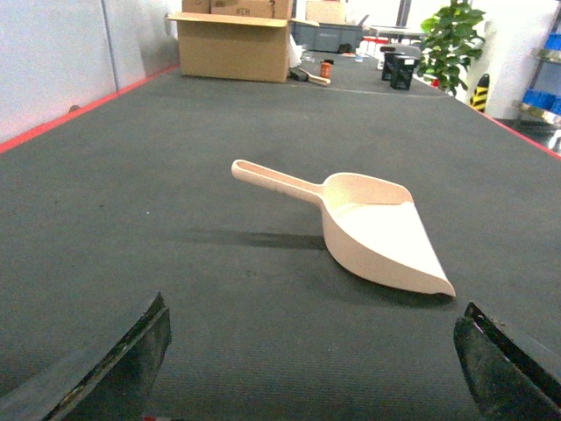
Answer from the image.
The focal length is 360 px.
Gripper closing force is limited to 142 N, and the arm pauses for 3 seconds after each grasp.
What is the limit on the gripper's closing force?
142 N

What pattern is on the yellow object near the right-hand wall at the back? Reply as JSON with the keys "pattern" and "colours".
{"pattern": "stripes", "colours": ["yellow", "black"]}

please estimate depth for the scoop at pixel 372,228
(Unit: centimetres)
51.8 cm

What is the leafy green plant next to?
The leafy green plant is next to a yellow and black striped object.

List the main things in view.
Scoop, dark mat, cardboard boxes, green plant, gripper fingers

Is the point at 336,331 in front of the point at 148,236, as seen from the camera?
Yes

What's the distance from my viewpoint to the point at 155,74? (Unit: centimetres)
159.7 cm

